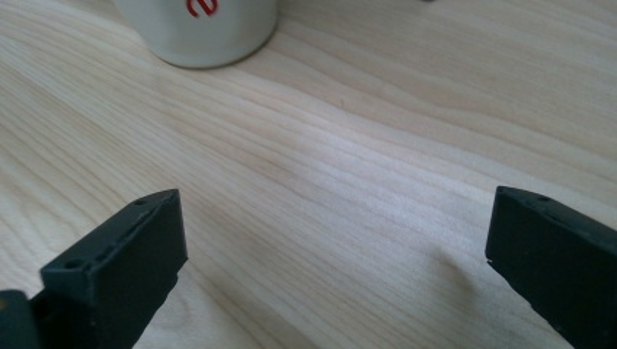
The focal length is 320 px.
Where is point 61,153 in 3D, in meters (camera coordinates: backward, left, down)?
(-0.130, 0.102, -0.009)

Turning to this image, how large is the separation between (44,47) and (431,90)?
194 mm

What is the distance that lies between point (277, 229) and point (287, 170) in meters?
0.024

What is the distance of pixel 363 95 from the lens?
142 millimetres

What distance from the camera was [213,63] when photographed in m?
0.147

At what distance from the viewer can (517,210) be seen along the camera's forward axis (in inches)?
2.88

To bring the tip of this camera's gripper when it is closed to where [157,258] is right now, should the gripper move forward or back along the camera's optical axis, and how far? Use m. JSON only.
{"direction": "back", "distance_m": 0.044}

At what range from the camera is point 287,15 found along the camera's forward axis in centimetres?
16.9

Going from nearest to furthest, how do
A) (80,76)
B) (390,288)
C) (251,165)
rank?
(390,288), (251,165), (80,76)

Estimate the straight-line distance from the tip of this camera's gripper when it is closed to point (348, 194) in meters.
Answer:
0.009

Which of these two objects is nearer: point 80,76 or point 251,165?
point 251,165

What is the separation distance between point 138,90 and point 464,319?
16.0 centimetres

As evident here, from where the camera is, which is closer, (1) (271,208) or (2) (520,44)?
(1) (271,208)

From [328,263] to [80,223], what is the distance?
0.301 feet

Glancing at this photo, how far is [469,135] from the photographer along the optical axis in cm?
13.0

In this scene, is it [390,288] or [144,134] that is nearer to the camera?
[390,288]

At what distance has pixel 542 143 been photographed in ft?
0.420

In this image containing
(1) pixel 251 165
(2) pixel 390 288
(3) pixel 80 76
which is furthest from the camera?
(3) pixel 80 76

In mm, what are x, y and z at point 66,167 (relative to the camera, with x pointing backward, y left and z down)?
(-127, 98, -3)

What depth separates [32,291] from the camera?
0.102 meters

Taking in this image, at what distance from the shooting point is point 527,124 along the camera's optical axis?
133mm

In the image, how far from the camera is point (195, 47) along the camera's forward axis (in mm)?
138

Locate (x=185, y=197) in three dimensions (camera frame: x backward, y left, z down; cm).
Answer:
(-12.0, 4.6, 0.9)

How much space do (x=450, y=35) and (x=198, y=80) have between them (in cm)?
12.7

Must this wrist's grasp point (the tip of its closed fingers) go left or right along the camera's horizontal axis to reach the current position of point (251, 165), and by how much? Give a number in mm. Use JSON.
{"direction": "left", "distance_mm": 31}

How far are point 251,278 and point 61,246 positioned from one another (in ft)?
0.228

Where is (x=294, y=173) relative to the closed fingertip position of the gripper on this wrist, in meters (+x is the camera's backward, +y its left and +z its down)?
(-0.011, 0.014, -0.007)
